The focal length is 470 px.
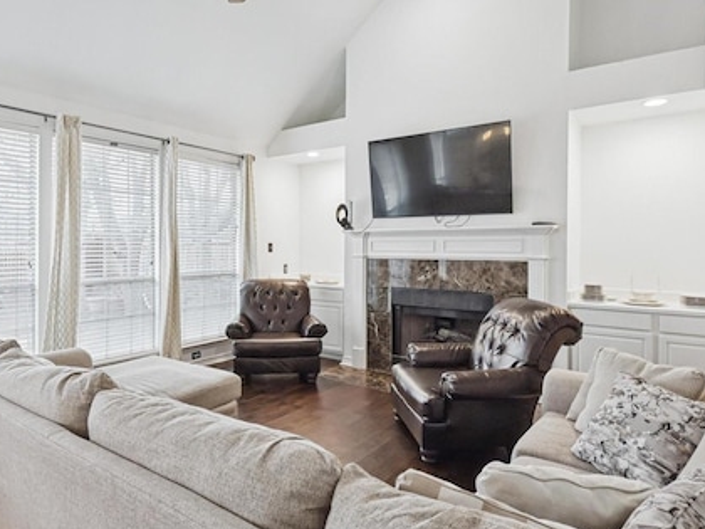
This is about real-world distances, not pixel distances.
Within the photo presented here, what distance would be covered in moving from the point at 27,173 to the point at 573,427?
415 centimetres

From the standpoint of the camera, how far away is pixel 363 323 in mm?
5200

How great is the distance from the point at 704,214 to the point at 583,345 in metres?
1.47

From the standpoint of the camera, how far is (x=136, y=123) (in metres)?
4.35

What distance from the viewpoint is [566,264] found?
4162mm

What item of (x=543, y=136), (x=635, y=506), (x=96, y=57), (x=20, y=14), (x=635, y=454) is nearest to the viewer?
(x=635, y=506)

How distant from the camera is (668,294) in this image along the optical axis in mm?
4402

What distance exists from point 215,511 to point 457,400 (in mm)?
2184

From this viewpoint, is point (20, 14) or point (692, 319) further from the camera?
point (692, 319)

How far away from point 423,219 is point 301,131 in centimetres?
193

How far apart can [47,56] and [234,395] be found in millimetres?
2969

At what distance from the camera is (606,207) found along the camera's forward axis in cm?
459

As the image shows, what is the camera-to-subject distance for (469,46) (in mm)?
4547

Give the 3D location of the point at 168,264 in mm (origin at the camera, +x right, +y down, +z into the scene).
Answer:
(-1902, -6, 4627)

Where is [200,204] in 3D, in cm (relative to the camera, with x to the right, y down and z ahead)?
(-173, -69, 512)

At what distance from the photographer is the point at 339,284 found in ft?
18.6

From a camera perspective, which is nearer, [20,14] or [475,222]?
[20,14]

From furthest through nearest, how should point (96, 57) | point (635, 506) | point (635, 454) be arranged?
point (96, 57) > point (635, 454) > point (635, 506)

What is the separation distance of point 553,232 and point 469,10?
2.23m

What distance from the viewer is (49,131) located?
12.1 ft

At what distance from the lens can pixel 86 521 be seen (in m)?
1.16

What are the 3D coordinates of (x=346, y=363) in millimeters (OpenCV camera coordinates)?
(-99, 1094, 5306)
